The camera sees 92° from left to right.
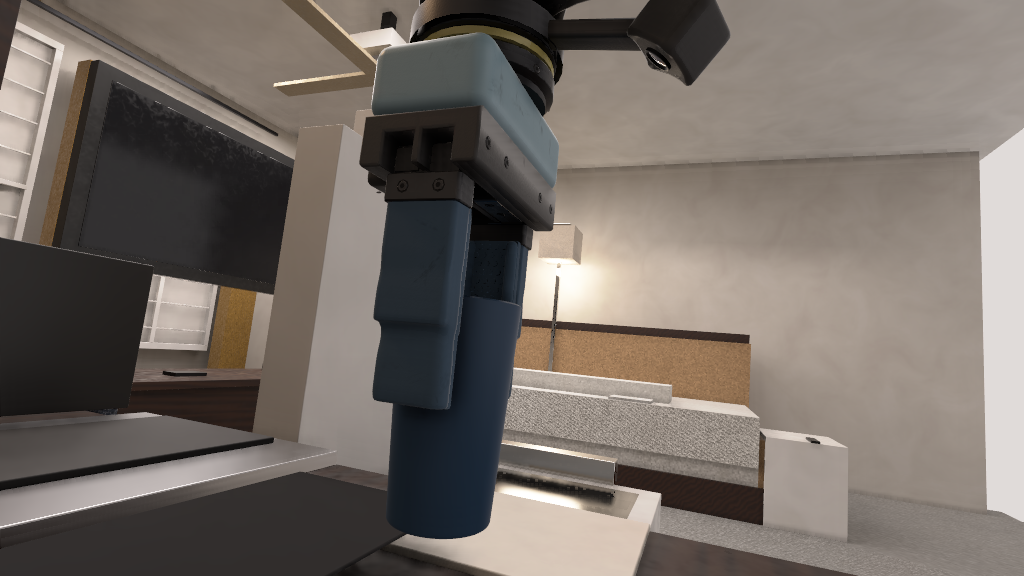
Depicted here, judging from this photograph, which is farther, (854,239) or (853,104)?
(854,239)

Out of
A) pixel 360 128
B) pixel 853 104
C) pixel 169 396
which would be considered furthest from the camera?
pixel 853 104

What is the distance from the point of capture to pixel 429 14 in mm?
202

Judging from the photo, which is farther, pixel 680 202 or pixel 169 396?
pixel 680 202

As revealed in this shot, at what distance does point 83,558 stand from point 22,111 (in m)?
4.403

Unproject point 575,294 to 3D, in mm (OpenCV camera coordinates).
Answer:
(693, 71, 5441)

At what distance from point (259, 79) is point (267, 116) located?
2.635 ft

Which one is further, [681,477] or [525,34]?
[681,477]

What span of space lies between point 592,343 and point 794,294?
6.369 feet

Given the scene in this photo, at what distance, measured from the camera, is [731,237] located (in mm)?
4969

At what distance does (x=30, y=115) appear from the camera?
3315mm

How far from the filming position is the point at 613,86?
12.768 feet

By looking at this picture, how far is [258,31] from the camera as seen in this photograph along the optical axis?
361.6cm

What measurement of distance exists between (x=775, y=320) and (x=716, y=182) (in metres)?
1.492

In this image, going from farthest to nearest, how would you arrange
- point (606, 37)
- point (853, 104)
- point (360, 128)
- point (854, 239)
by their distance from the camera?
point (854, 239) → point (853, 104) → point (360, 128) → point (606, 37)

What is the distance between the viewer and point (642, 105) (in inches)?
162.87

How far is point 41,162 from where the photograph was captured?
3.437 metres

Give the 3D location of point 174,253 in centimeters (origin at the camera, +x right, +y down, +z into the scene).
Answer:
(-166.3, -17.0, 245.9)

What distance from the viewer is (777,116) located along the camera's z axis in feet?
13.470

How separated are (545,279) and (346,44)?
3.286m

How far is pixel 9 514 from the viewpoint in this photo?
1.124 feet

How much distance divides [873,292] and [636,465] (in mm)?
2845

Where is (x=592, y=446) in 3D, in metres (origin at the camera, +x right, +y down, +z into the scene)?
(0.581, 1.144, 3.602)
